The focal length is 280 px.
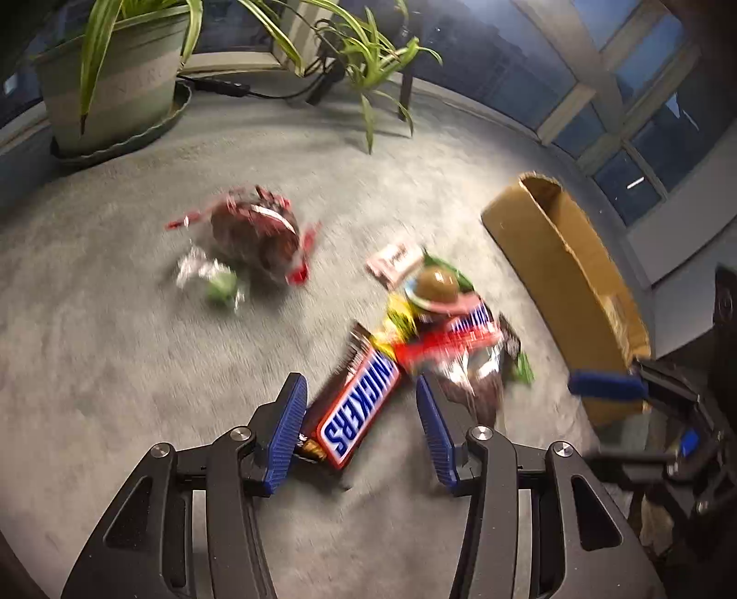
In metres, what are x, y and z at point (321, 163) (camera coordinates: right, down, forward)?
(-0.034, -0.116, 0.209)

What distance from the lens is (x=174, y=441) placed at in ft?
0.310

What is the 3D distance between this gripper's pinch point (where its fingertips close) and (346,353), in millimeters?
20

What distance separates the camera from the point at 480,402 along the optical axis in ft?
0.374

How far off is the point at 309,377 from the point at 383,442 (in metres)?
0.050

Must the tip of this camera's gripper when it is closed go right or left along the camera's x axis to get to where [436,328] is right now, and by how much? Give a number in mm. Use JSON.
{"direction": "right", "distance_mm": 39}

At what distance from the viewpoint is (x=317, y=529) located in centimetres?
9.9

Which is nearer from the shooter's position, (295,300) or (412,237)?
(295,300)

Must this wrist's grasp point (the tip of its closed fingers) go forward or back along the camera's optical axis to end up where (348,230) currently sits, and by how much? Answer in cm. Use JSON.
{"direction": "forward", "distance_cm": 5.5}

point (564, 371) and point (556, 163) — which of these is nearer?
point (564, 371)

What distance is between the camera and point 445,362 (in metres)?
0.125

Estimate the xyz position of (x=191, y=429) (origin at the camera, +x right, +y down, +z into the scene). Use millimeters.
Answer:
(-76, 55, 100)

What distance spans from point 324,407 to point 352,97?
373mm

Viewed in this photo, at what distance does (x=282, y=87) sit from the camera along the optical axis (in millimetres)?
256

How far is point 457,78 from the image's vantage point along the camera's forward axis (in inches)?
17.53

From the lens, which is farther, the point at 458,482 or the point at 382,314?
the point at 382,314

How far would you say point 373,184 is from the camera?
0.220 m

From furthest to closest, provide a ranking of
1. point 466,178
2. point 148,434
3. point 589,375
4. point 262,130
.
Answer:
point 466,178 > point 262,130 > point 589,375 > point 148,434

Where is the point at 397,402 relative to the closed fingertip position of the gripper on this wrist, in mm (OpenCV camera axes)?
(18, 16, 14)

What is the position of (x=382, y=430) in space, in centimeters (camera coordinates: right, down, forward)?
(1.0, 6.3, 13.5)

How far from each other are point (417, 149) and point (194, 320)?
0.288 m

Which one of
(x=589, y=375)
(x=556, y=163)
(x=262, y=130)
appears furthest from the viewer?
(x=556, y=163)

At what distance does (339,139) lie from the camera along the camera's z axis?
23.7 centimetres

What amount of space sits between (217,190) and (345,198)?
0.093m

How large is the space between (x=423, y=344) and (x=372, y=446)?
2.25 inches

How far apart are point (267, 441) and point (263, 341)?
2.61 inches

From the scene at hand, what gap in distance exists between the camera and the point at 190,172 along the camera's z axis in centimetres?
15.8
